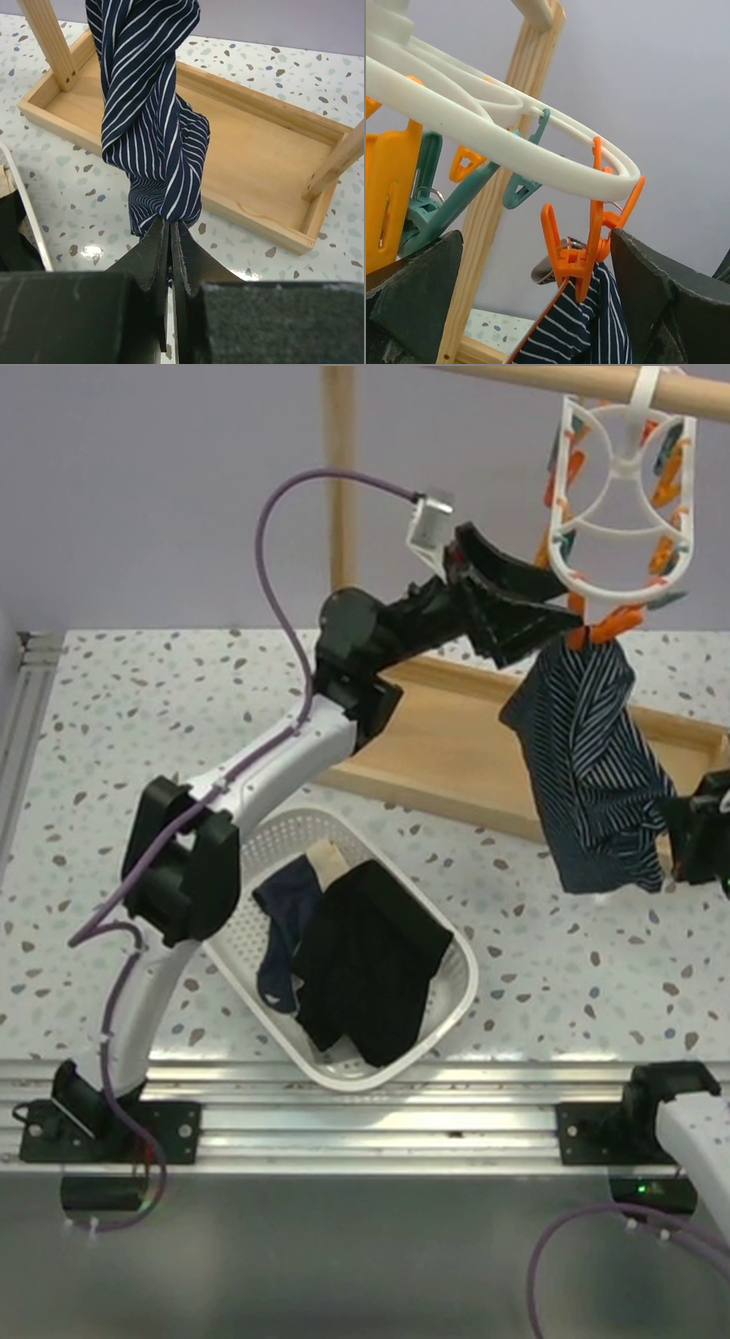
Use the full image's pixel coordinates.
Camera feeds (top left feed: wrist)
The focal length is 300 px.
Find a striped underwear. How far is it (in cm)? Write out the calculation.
Location: (149, 113)
Edges: (103, 119), (194, 112)
Size in pixels = sqrt((194 - 103)^2 + (119 - 112)^2) = 91 px
True size ≈ 5.9 cm
Depth = focal length * true size / size in pixels = 300 * 5.9 / 91 = 19.5 cm
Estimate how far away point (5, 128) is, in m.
0.595
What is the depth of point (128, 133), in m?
0.185
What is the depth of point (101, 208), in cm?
51.8
